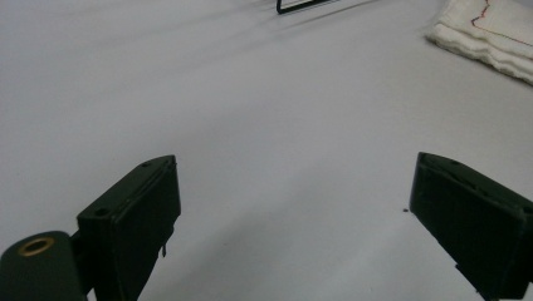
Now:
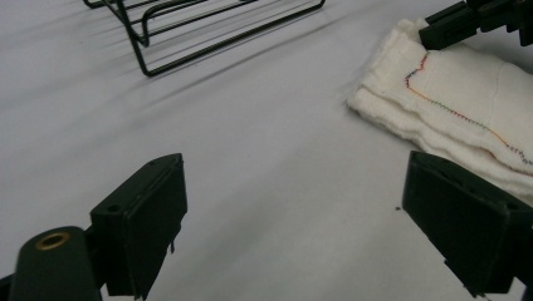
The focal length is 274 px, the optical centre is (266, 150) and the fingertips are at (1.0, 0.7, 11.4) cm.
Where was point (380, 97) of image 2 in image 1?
[454, 29]
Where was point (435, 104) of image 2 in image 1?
[498, 35]
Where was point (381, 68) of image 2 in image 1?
[452, 12]
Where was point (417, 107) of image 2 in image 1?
[485, 34]
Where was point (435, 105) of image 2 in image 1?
[498, 36]
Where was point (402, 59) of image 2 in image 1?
[467, 9]
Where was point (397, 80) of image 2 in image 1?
[465, 21]
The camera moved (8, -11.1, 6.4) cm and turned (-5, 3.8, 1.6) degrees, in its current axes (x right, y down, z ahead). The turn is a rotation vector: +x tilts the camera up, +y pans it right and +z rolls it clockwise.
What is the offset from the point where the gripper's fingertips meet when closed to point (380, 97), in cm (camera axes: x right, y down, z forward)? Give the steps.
In image 1: (454, 29)
Lens distortion: small
Without the rotation = (454, 29) rotated by (5, -3.8, -1.6) degrees = (432, 0)
Shift in y = 0 - 97 = -97 px
Pixels from centre = 0 - 150 = -150 px
Depth = (focal length * move down - pixels from centre * move ahead) / shift = (274 * (-11.1) - (-150) * 6.4) / (-97) = (-3041.4 - (-960)) / (-97) = -2081.4 / (-97) = 21.5 cm
Right of the camera = (x - centre x) * depth / focal length = (380 - 266) * 21.5 / 274 = 8.9 cm
Down from the camera = (y - centre y) * depth / focal length = (97 - 150) * 21.5 / 274 = -4.2 cm
Offset = (right, down, depth) - fingertips = (8.9, -4.2, 21.5) - (1.0, 0.7, 11.4) = (7.9, -4.9, 10.1) cm
If I closed now, would that point be between the fingertips? no
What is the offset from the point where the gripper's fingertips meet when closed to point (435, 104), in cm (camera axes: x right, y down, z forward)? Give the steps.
In image 1: (498, 35)
Lens distortion: small
Without the rotation = (498, 35) rotated by (5, -3.8, -1.6) degrees = (474, 6)
Shift in y = 6 - 104 = -98 px
Pixels from centre = 6 - 150 = -144 px
Depth = (focal length * move down - pixels from centre * move ahead) / shift = (274 * (-11.1) - (-144) * 6.4) / (-98) = (-3041.4 - (-921.6)) / (-98) = -2119.8 / (-98) = 21.6 cm
Right of the camera = (x - centre x) * depth / focal length = (435 - 266) * 21.6 / 274 = 13.3 cm
Down from the camera = (y - centre y) * depth / focal length = (104 - 150) * 21.6 / 274 = -3.6 cm
Offset = (right, down, depth) - fingertips = (13.3, -3.6, 21.6) - (1.0, 0.7, 11.4) = (12.3, -4.3, 10.2) cm
If I closed now, would that point be between the fingertips? no
